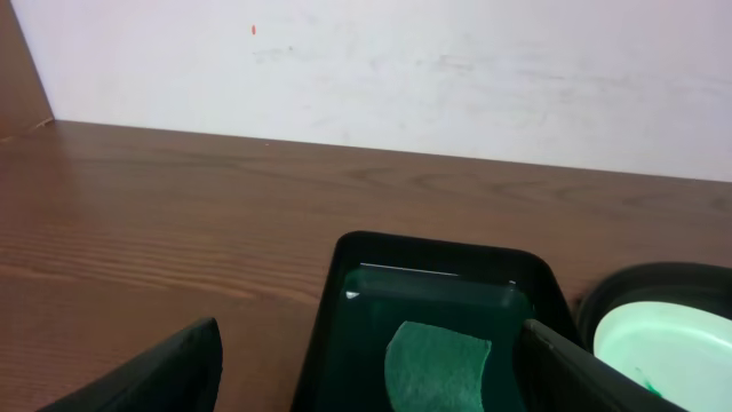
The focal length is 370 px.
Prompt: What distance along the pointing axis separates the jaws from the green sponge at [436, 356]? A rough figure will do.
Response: 11 centimeters

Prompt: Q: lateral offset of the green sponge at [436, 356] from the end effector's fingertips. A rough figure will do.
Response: 5 centimeters right

